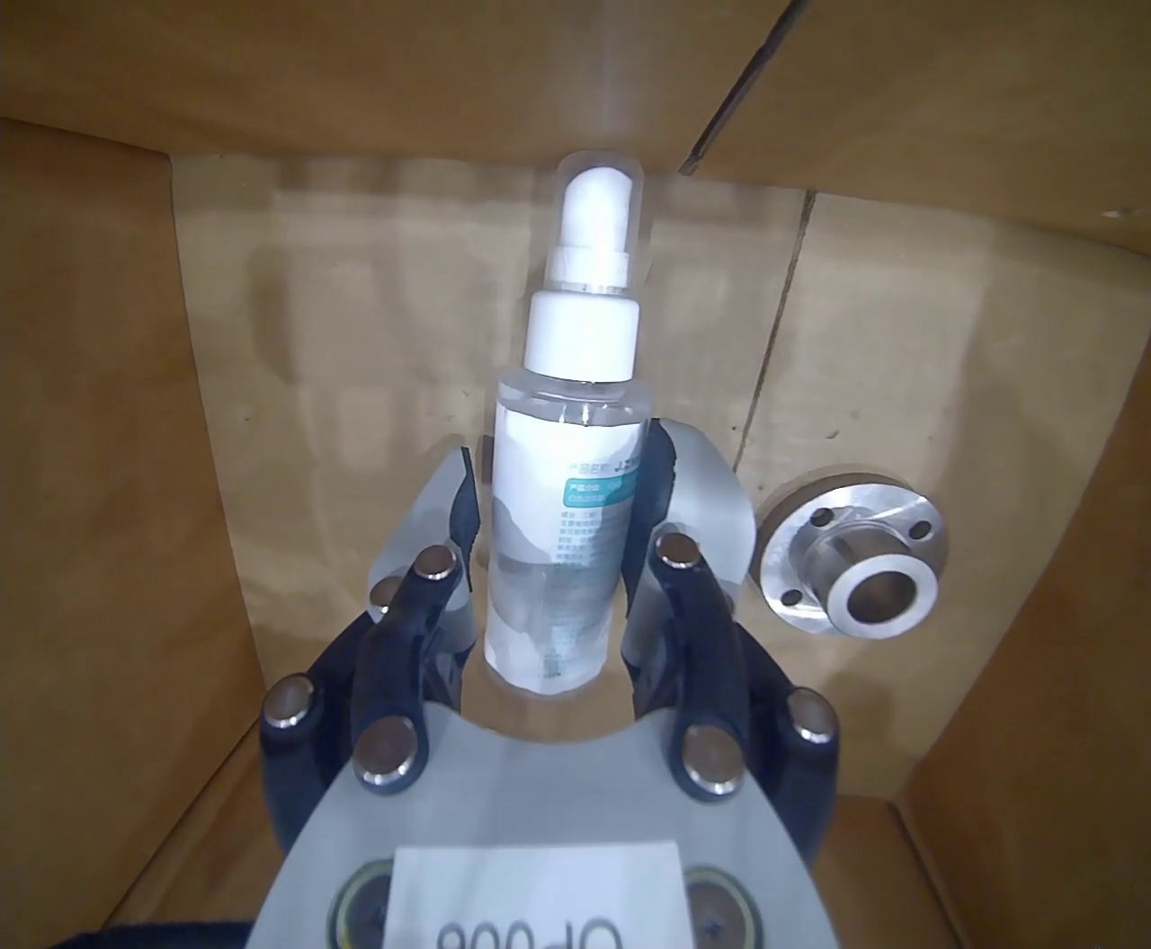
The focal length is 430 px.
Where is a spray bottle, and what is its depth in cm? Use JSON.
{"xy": [573, 413], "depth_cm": 9.5}
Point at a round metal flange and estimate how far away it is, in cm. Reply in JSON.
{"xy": [857, 548], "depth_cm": 11.7}
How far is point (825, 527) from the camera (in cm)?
12.5
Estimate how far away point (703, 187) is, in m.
0.106
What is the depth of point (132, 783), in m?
0.123
